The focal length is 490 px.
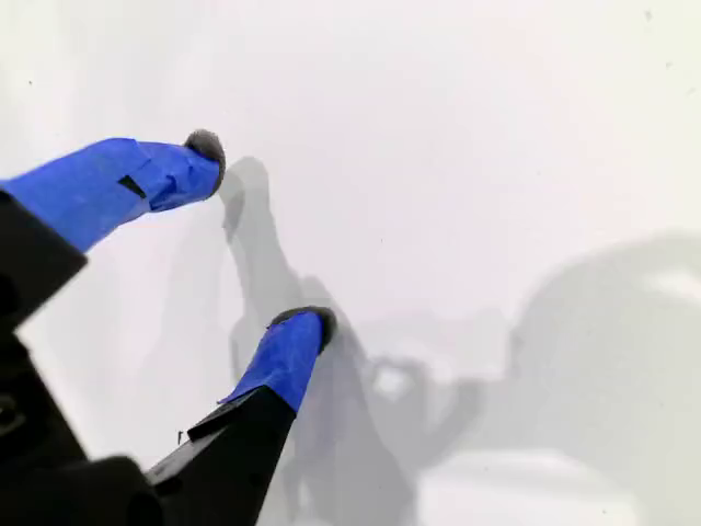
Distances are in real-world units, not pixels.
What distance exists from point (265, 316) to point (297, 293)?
0.016 metres

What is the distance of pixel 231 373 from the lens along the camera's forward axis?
0.581 ft

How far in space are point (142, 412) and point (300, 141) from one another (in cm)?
13.3

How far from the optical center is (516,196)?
4.81 inches

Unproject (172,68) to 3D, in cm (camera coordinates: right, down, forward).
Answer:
(-6.0, -6.4, 16.5)

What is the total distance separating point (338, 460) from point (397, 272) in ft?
0.226

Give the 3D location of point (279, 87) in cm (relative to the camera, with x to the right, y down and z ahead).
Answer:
(-2.2, -5.2, 14.7)

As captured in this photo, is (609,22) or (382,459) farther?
(382,459)

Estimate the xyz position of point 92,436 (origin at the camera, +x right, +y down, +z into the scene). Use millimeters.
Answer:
(-117, 78, 222)

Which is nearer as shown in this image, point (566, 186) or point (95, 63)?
point (566, 186)

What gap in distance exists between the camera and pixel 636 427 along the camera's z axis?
120 millimetres

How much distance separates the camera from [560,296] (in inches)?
4.79

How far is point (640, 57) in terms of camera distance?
10.5 cm

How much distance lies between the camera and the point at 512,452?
135 mm

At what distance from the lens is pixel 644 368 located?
0.116 metres

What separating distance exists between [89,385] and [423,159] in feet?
0.588

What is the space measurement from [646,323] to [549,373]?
26mm

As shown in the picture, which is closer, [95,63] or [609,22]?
[609,22]

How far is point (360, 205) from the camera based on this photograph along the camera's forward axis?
5.58 inches

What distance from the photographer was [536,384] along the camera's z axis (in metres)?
0.129

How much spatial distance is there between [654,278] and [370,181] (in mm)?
74
